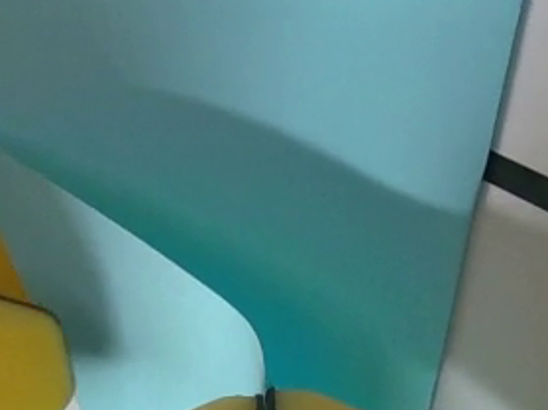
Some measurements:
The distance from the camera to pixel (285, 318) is 115 mm.
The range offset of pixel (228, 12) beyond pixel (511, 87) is 22 mm.
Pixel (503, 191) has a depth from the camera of 98 mm.
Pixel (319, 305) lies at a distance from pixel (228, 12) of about 46 mm.
